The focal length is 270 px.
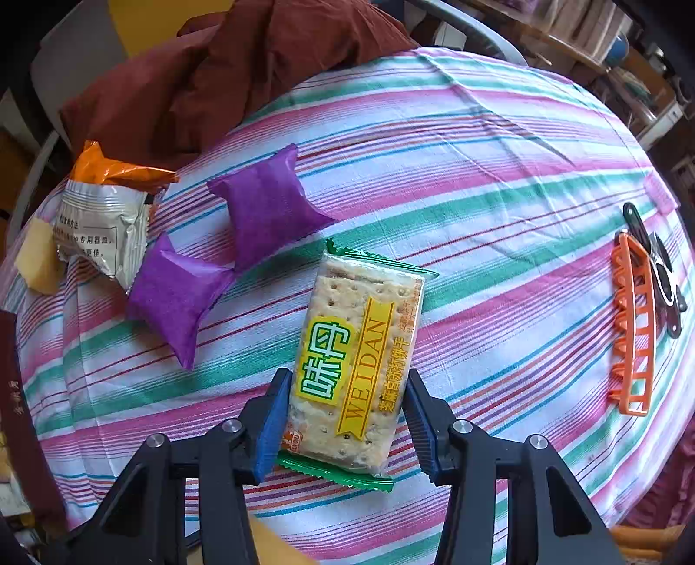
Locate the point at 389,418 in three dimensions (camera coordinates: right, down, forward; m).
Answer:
(0.018, 0.047, 0.102)

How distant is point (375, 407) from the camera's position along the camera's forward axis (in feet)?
0.338

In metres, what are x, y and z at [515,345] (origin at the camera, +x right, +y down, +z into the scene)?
(0.124, 0.030, 0.166)

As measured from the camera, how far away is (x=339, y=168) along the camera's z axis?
7.88 inches

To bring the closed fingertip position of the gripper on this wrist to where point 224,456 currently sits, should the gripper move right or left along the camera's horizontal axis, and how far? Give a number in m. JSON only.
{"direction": "left", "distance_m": 0.035}

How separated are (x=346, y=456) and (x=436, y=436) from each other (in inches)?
1.75

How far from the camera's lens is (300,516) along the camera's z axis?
5.78 inches

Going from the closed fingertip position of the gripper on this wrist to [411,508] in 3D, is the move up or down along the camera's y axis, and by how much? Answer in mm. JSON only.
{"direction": "down", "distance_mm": 107}

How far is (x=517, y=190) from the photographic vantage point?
19.4 centimetres

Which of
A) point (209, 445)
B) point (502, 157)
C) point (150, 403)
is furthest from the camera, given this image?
point (502, 157)

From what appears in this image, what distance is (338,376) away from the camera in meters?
0.106

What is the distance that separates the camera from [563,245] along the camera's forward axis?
0.585 ft

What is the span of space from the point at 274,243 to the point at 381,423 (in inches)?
4.79

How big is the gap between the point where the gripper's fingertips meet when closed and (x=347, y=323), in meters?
0.034

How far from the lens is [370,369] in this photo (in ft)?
0.350

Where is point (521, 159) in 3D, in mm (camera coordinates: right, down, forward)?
(181, -150, 203)

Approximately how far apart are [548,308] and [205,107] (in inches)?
14.01

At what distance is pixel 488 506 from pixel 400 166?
0.227 metres

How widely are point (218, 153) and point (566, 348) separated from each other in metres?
0.359

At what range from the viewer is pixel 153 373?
0.170 metres

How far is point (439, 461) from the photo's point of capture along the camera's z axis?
6.4 centimetres

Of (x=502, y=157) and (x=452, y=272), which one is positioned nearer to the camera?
(x=452, y=272)

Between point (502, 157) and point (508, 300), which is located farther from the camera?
point (502, 157)

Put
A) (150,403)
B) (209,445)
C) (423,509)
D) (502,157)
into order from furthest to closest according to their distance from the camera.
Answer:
(502,157)
(150,403)
(423,509)
(209,445)

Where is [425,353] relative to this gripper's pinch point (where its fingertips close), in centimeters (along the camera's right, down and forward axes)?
(5.1, -0.5, 3.9)

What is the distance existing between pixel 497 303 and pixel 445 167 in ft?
0.405

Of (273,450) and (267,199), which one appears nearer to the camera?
(273,450)
